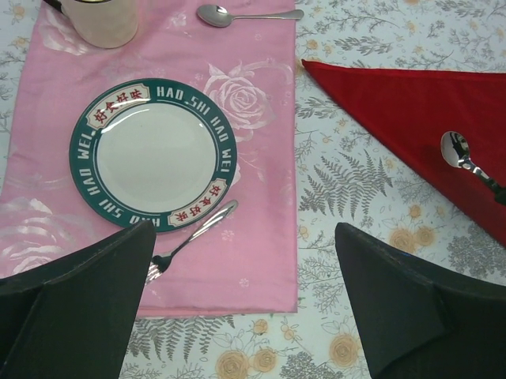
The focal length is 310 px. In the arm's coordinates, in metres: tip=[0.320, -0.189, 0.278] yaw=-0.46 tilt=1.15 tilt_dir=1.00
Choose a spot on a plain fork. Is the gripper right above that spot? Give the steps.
Plain fork: pixel (194, 238)
Going straight down, the gripper lands at: (198, 256)
Gap right in the picture ~ -0.007 m
Gap up in the picture ~ 0.022 m
Picture right, in the arm's axes = (cos(yaw), sin(yaw)) = (cos(-0.46), sin(-0.46)) = (0.896, -0.444)
Picture up, in the arm's axes = (-sin(yaw), cos(yaw)) = (0.444, 0.896)
Move = gap right * picture right + gap up * picture up = -0.007 * (0.896, -0.444) + 0.022 * (0.444, 0.896) = (0.003, 0.023) m
Target = tip + move = (0.320, -0.189) + (0.003, 0.023) = (0.323, -0.166) m
Distance to move = sqrt(0.003**2 + 0.023**2) = 0.023 m
Lined up (within 0.02 m)? 0.023 >= 0.02, so no
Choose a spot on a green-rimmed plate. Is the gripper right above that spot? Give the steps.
Green-rimmed plate: pixel (154, 154)
Going straight down, the gripper lands at: (198, 256)
Gap right in the picture ~ -0.062 m
Gap up in the picture ~ 0.127 m
Picture right, in the arm's axes = (cos(yaw), sin(yaw)) = (cos(-0.46), sin(-0.46)) = (0.896, -0.444)
Picture up, in the arm's axes = (-sin(yaw), cos(yaw)) = (0.444, 0.896)
Move = gap right * picture right + gap up * picture up = -0.062 * (0.896, -0.444) + 0.127 * (0.444, 0.896) = (0.001, 0.141) m
Target = tip + move = (0.320, -0.189) + (0.001, 0.141) = (0.321, -0.048) m
Distance to move = sqrt(0.001**2 + 0.141**2) = 0.141 m
Lined up (within 0.02 m)? 0.141 >= 0.02, so no
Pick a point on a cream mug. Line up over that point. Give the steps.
Cream mug: pixel (99, 19)
Going straight down, the gripper lands at: (198, 256)
Gap right in the picture ~ -0.135 m
Gap up in the picture ~ 0.272 m
Picture right, in the arm's axes = (cos(yaw), sin(yaw)) = (cos(-0.46), sin(-0.46)) = (0.896, -0.444)
Picture up, in the arm's axes = (-sin(yaw), cos(yaw)) = (0.444, 0.896)
Move = gap right * picture right + gap up * picture up = -0.135 * (0.896, -0.444) + 0.272 * (0.444, 0.896) = (0.000, 0.304) m
Target = tip + move = (0.320, -0.189) + (0.000, 0.304) = (0.320, 0.115) m
Distance to move = sqrt(0.000**2 + 0.304**2) = 0.304 m
Lined up already (within 0.02 m)? 0.304 >= 0.02, so no
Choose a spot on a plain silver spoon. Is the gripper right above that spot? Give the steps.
Plain silver spoon: pixel (215, 15)
Going straight down, the gripper lands at: (198, 256)
Gap right in the picture ~ 0.008 m
Gap up in the picture ~ 0.343 m
Picture right, in the arm's axes = (cos(yaw), sin(yaw)) = (cos(-0.46), sin(-0.46)) = (0.896, -0.444)
Picture up, in the arm's axes = (-sin(yaw), cos(yaw)) = (0.444, 0.896)
Move = gap right * picture right + gap up * picture up = 0.008 * (0.896, -0.444) + 0.343 * (0.444, 0.896) = (0.159, 0.304) m
Target = tip + move = (0.320, -0.189) + (0.159, 0.304) = (0.479, 0.115) m
Distance to move = sqrt(0.159**2 + 0.304**2) = 0.343 m
Lined up (within 0.02 m)? 0.343 >= 0.02, so no
